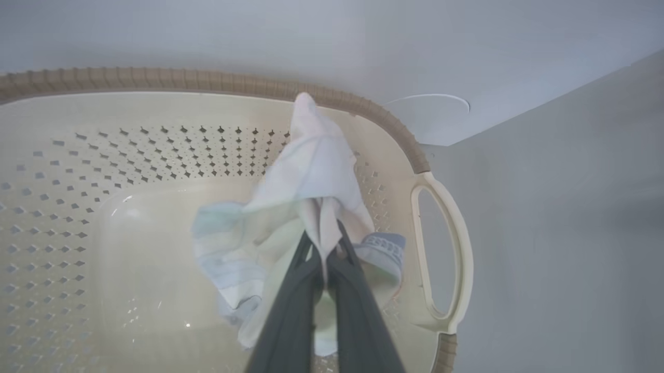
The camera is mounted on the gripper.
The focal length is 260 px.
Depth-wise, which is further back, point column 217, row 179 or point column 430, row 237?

point column 430, row 237

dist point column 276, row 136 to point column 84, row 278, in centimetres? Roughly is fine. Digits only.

19

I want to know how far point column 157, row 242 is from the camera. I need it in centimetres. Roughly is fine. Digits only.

22

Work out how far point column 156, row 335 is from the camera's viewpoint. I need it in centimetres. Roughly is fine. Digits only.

21

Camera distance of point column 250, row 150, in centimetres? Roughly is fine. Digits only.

20

